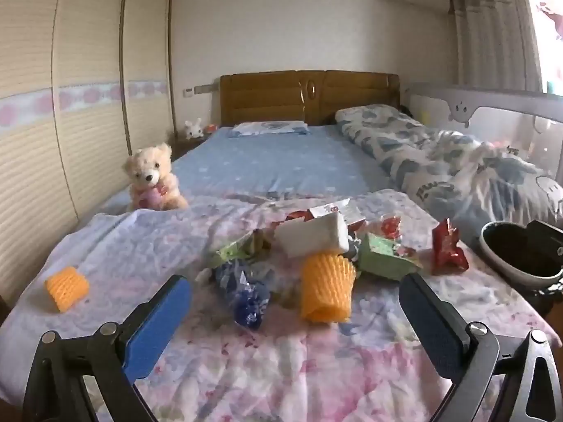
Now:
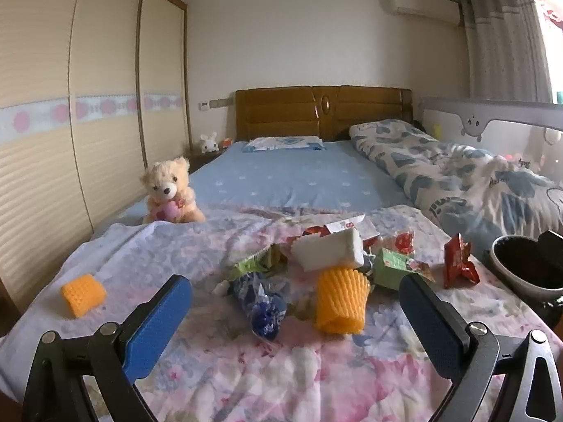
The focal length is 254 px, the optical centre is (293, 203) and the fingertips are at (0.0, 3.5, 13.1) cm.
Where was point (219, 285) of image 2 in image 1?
[201, 273]
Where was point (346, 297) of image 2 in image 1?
[331, 285]
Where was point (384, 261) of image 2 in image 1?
[370, 247]
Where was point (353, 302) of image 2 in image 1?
[338, 289]
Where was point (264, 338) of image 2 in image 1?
[247, 328]
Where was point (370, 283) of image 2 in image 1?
[355, 270]
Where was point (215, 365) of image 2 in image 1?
[199, 357]
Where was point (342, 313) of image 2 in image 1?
[327, 301]
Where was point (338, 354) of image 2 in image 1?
[324, 344]
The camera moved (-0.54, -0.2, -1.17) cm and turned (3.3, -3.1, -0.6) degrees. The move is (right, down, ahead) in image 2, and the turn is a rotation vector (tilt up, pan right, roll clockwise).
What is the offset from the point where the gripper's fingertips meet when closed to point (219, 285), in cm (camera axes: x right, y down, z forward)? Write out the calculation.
Match in image 1: (201, 273)
Lens distortion: small
With the camera's turn undone = (201, 273) rotated by (-3.3, 3.1, 0.6) degrees = (214, 287)
Shift in x = 214 - 219 = -5 px, too small to triangulate
Estimated depth: about 32.8 cm
Right of the camera: about -10.2 cm
Down from the camera: about 11.4 cm
From the fingertips = (right, down, depth) - fingertips = (-10.2, 11.4, 32.8) - (0.0, 3.5, 13.1) = (-10.2, 7.9, 19.7) cm
Between the fingers? no
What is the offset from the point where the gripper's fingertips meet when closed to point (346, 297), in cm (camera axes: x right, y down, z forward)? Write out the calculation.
Match in image 1: (331, 285)
Lens distortion: small
With the camera's turn undone = (331, 285) rotated by (-3.3, 3.1, 0.6) degrees = (345, 303)
Shift in y = 303 - 297 = 6 px, too small to triangulate
Estimated depth: about 26.4 cm
Right of the camera: about 5.9 cm
Down from the camera: about 10.5 cm
From the fingertips = (right, down, depth) - fingertips = (5.9, 10.5, 26.4) - (0.0, 3.5, 13.1) = (5.9, 7.0, 13.3) cm
Between the fingers? no
